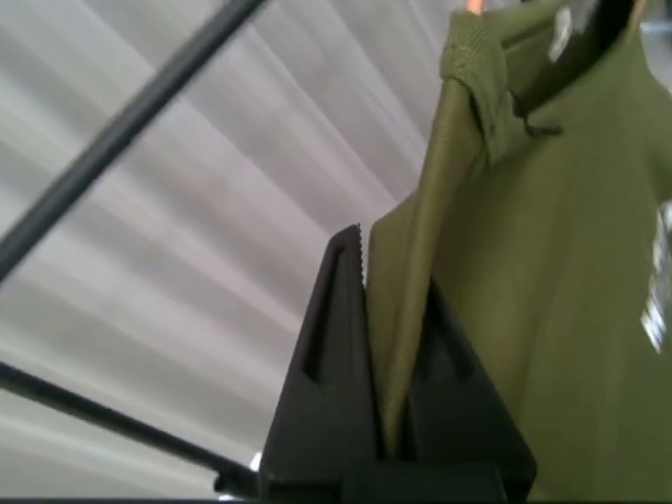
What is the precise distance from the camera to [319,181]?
1218 millimetres

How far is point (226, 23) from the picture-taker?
0.506m

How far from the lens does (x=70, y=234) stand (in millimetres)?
965

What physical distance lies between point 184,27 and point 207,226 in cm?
43.9

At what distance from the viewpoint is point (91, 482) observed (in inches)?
46.94

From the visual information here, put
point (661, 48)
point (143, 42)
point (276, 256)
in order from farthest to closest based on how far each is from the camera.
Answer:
point (661, 48)
point (276, 256)
point (143, 42)

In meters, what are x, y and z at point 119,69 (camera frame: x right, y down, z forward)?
(-0.423, -0.357, 0.878)

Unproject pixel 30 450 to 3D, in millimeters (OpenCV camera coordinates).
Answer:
(-737, 477, 1074)

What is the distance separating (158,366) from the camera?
1186mm

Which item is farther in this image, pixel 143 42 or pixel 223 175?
pixel 223 175

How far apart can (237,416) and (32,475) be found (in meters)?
0.520

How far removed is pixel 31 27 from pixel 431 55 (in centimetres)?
91.9

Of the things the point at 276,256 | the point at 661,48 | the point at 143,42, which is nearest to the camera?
the point at 143,42

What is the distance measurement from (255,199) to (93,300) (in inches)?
17.61

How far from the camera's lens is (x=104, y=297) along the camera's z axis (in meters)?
1.054

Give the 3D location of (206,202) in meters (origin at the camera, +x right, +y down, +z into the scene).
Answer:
(-0.312, -0.119, 1.090)

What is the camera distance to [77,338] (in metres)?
1.054

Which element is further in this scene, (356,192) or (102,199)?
(356,192)

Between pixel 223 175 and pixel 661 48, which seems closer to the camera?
pixel 223 175

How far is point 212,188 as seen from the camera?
3.551ft

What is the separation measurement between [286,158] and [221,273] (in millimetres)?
338

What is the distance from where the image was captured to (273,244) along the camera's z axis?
4.010 ft

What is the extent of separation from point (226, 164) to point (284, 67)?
0.262 metres
